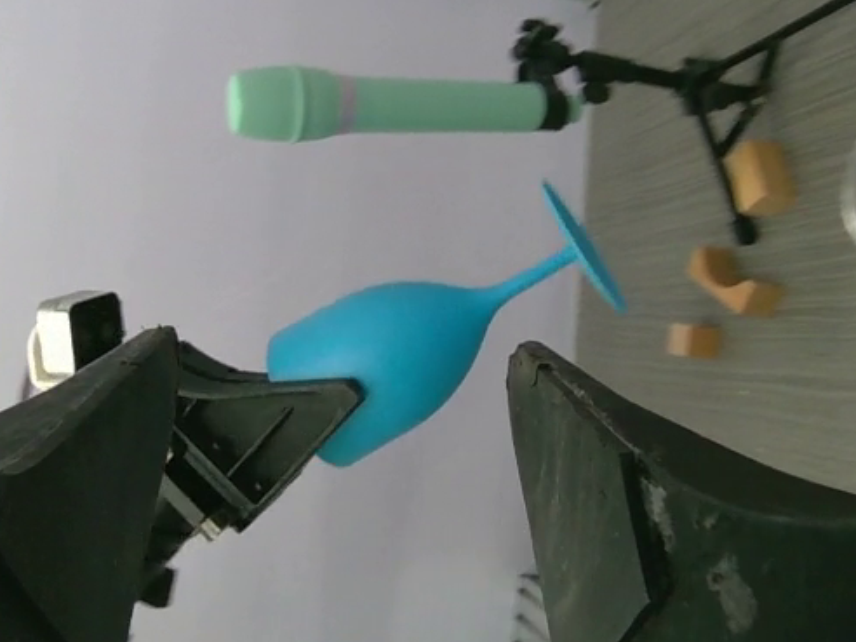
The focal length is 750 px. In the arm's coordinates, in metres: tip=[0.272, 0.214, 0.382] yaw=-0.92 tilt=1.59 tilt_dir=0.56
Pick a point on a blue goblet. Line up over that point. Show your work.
Blue goblet: at (394, 338)
Spot straight below the gripper: right of the picture
Offset right in the picture: about -0.154 m
Offset up in the picture: about 0.140 m
Picture right, in the arm's axes = (cos(yaw), sin(yaw)) = (cos(-0.92), sin(-0.92)) = (0.606, -0.796)
Picture up, in the arm's axes = (-sin(yaw), cos(yaw)) = (0.796, 0.606)
Move = offset right * picture right + offset up * picture up = -0.154 * (0.606, -0.796) + 0.140 * (0.796, 0.606) = (0.018, 0.207) m
New position = tip + move = (0.272, 0.214) + (0.018, 0.207) = (0.290, 0.421) m
Length of the move = sqrt(0.018^2 + 0.207^2) = 0.208 m
Lined up before moving (within 0.02 m)? 0.208 >= 0.02, so no
